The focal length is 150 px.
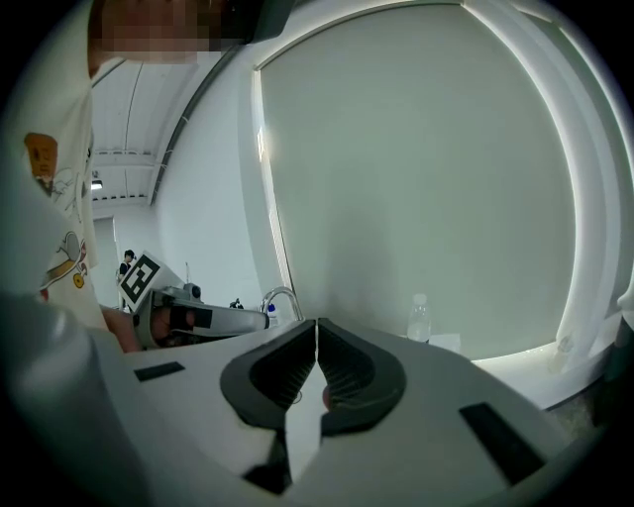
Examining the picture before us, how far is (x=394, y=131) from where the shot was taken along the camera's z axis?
445mm

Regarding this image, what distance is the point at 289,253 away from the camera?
0.803 metres

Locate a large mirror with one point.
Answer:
(417,178)

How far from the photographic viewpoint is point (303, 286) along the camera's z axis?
0.805m

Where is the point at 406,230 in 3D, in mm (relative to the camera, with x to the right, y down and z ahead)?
(331, -77, 507)

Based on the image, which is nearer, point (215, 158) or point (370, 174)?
point (370, 174)

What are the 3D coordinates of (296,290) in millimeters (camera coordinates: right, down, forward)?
(-120, 227, 838)

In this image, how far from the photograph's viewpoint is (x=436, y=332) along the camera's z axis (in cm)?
50.0

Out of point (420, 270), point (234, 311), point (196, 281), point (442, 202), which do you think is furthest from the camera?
point (196, 281)

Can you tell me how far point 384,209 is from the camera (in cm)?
53.2

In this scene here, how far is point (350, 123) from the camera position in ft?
1.690

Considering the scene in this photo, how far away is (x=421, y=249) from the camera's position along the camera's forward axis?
1.614ft

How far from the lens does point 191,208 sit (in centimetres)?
96.3

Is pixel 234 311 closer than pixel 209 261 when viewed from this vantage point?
Yes

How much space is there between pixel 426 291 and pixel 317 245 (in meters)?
0.510

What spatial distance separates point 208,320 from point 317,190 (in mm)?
639

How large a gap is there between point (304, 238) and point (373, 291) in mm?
408

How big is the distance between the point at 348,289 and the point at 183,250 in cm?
159.8
